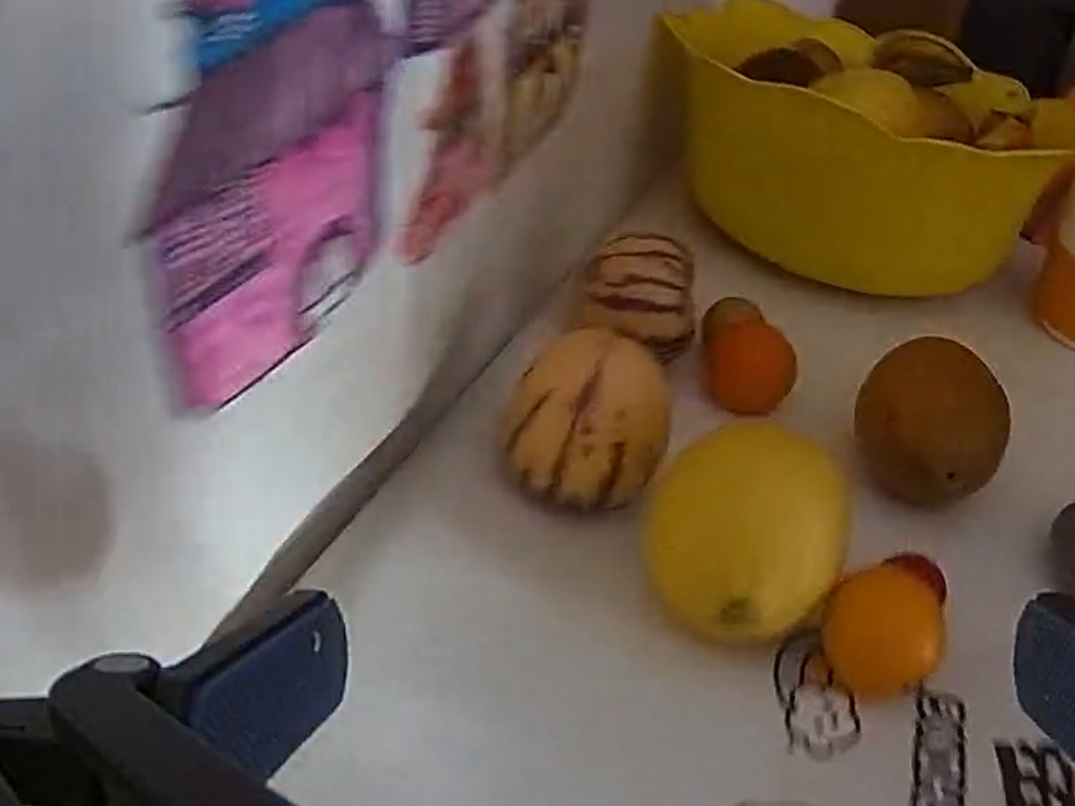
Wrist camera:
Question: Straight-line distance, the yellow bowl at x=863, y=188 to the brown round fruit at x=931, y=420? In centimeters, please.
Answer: 13.1 cm

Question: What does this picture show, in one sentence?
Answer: A gripper's view of assorted round fruits on a white surface with printed drawings, beside a container of more fruit and a white sheet or wall with colourful pictures on it.

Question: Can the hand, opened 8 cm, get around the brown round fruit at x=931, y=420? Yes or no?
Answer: Yes

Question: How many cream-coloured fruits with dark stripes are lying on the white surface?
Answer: There are two striped fruits.

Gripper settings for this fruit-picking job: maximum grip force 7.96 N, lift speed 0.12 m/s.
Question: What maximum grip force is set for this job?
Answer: 7.96 N

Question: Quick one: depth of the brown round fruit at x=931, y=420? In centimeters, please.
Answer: 33.6 cm

